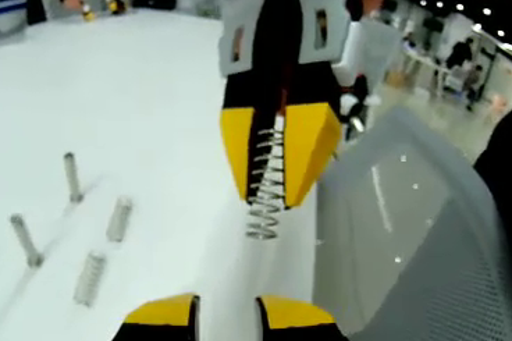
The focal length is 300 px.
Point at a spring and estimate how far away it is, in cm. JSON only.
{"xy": [267, 177], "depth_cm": 14.8}
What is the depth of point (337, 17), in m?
0.129
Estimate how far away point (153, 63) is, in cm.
72.5
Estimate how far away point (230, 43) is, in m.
0.164
